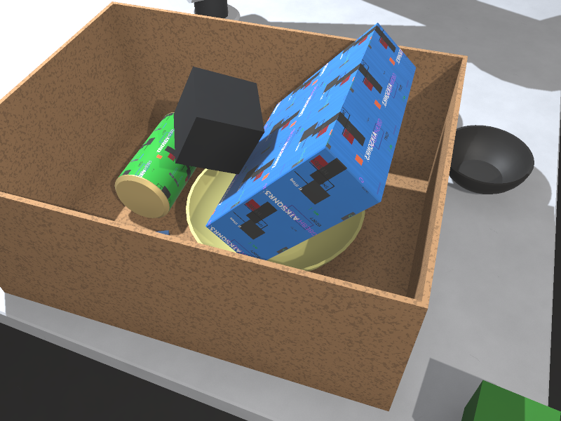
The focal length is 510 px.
**Please compute the straight-line distance between the can at pixel (153, 174) and the cube at pixel (217, 121).**
0.153 meters

**Is the can at pixel (153, 174) or the cube at pixel (217, 121) the nearer one?**
the cube

**Please tell me the depth of the bowl at pixel (489, 160) as seen from the camera.**
0.646 meters

**What distance separates the box at pixel (320, 151) from the point at (29, 95)?**
0.314 meters

